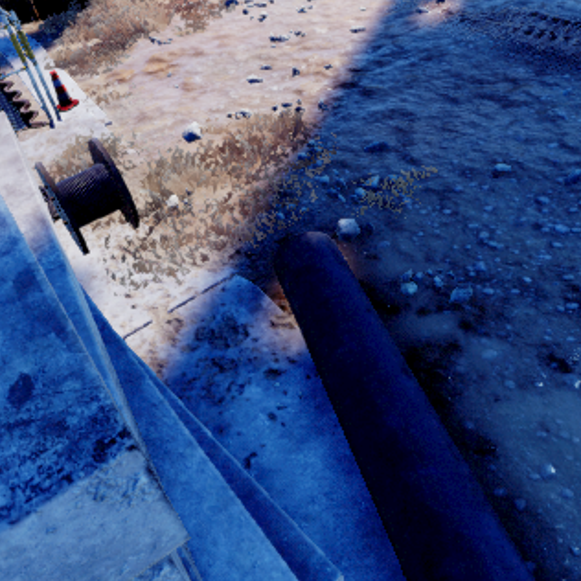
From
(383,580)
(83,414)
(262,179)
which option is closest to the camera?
(83,414)

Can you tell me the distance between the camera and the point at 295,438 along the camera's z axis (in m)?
3.55

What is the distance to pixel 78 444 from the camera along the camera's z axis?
0.83m

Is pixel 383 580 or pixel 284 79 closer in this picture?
pixel 383 580

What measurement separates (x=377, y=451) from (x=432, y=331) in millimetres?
1222

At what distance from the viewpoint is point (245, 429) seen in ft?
11.9

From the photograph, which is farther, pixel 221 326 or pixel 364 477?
pixel 221 326

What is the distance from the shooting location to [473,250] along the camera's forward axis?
14.6 feet

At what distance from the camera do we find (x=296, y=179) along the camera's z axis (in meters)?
5.29

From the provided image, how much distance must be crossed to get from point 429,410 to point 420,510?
547 mm

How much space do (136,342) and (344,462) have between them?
1.77 meters

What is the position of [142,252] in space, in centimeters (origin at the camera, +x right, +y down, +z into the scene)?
(-130, -34, 502)

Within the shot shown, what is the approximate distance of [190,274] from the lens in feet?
15.5

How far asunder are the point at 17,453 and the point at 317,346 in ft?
9.05

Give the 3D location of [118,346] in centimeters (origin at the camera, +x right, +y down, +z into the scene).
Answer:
(-78, 25, 262)

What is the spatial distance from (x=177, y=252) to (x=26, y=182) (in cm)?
183

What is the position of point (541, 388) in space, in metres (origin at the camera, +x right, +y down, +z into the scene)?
(1.41, 0.54, 3.51)

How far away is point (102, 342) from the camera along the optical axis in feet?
8.34

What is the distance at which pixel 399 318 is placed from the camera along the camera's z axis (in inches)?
160

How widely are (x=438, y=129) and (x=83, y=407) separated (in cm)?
546

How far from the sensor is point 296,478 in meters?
3.37

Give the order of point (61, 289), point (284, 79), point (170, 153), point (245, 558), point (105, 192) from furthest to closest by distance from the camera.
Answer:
point (284, 79), point (170, 153), point (105, 192), point (61, 289), point (245, 558)

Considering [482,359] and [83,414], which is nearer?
[83,414]
